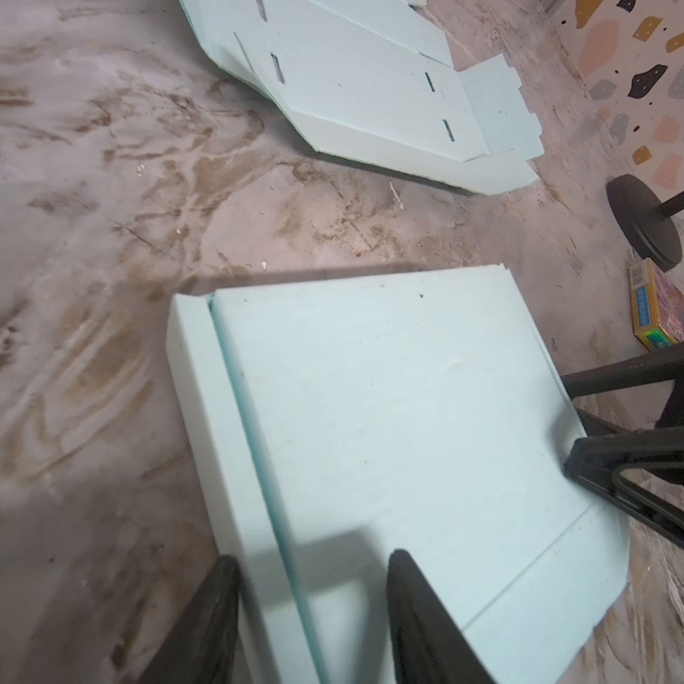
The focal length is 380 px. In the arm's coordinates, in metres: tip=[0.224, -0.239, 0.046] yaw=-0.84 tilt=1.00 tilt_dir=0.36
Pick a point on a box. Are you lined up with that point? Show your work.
Box: at (659, 324)
Where the gripper would land if lowered vertically: (308, 582)
Offset right in the image ≈ 0.341 m
Offset up in the image ≈ 0.167 m
Image right, in the arm's axes = (cos(yaw), sin(yaw)) = (cos(-0.84), sin(-0.84)) = (0.667, -0.745)
Image up, in the arm's axes = (-sin(yaw), cos(yaw)) = (0.745, 0.667)
Move = offset right × image right + offset up × image up = 0.341 × (0.667, -0.745) + 0.167 × (0.745, 0.667) = (0.352, -0.143) m
Goal = tip + move = (0.224, -0.239) + (0.352, -0.143) = (0.576, -0.382) m
Length of the move = √(0.352² + (-0.143)²) = 0.380 m
Lined up (within 0.02 m)? 0.380 ≥ 0.02, so no
